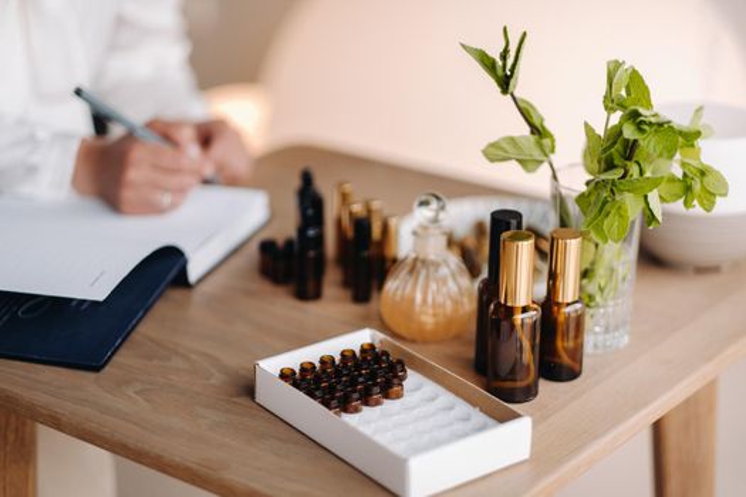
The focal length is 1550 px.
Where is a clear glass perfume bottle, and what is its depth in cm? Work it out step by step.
Pixel: (429, 283)
Endpoints: (428, 341), (431, 193)
Size in the image = √((431 − 428)² + (341 − 193)²) = 148 px
True size ≈ 10.8 cm
Distance = focal length × true size ÷ size in the image = 1550 × 10.8 ÷ 148 = 113.1 cm
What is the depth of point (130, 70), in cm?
164.6
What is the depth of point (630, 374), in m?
1.084
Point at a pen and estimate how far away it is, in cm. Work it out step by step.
Pixel: (118, 118)
Endpoints: (73, 91), (171, 145)
Size in the image = √((171 − 73)² + (145 − 91)²) = 112 px
True size ≈ 9.3 cm
Distance = focal length × true size ÷ size in the image = 1550 × 9.3 ÷ 112 = 128.7 cm
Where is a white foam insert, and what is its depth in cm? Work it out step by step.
Pixel: (419, 418)
Endpoints: (347, 422), (496, 421)
Size in the image = √((496 − 347)² + (422 − 421)²) = 149 px
True size ≈ 9.6 cm
Distance = focal length × true size ÷ size in the image = 1550 × 9.6 ÷ 149 = 99.9 cm
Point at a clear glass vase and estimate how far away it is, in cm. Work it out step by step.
Pixel: (600, 269)
Endpoints: (571, 165), (621, 347)
Size in the image = √((621 − 571)² + (347 − 165)²) = 189 px
True size ≈ 13.6 cm
Distance = focal length × true size ÷ size in the image = 1550 × 13.6 ÷ 189 = 111.5 cm
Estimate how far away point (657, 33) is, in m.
1.471
